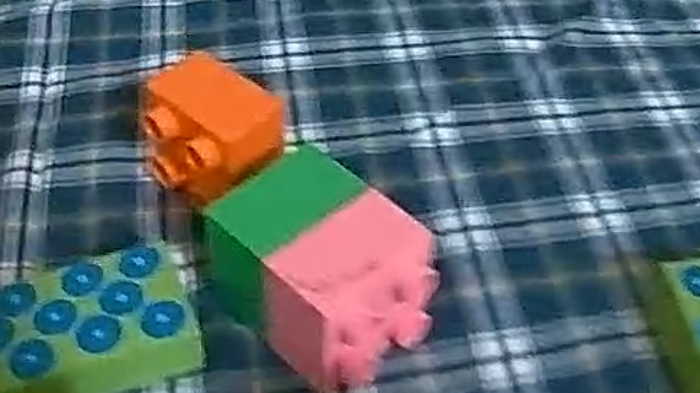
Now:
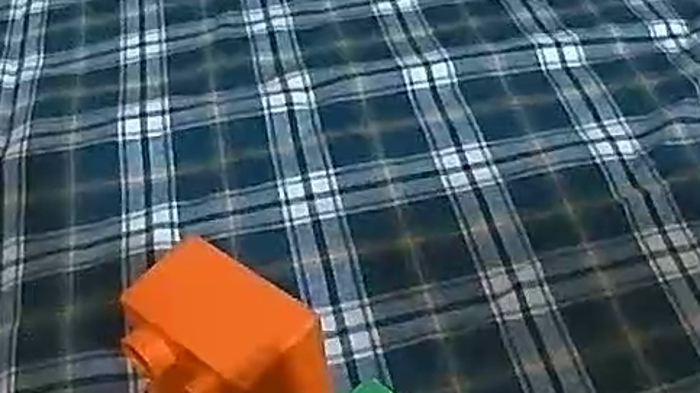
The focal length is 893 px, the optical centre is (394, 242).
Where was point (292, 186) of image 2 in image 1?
[272, 46]
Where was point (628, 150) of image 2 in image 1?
[533, 46]
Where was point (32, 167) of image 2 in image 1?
[74, 19]
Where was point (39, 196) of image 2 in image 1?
[79, 39]
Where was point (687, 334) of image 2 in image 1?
[556, 170]
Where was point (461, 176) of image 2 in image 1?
[401, 51]
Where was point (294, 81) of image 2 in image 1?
out of view
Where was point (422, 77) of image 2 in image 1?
out of view
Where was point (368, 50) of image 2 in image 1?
out of view
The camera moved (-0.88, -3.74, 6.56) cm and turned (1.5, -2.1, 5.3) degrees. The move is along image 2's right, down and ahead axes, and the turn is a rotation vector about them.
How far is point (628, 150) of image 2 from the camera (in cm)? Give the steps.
In image 1: (533, 46)
Lens distortion: small
Corrected for the turn = (533, 46) rotated by (-1.5, 2.1, -5.3) degrees = (548, 56)
Disparity in y = 56 − 150 = -94 px
Pixels from centre = 56 − 242 = -186 px
Depth = (focal length × move down − pixels from centre × move ahead) ÷ disparity = (893 × (-3.74) − (-186) × 6.56) ÷ (-94) = (-3339.82 − (-1220.16)) ÷ (-94) = -2119.66 ÷ (-94) = 22.5 cm
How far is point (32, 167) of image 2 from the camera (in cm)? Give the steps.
In image 1: (74, 19)
Lens distortion: too large to triangulate
Estimated depth ≈ 21.6 cm
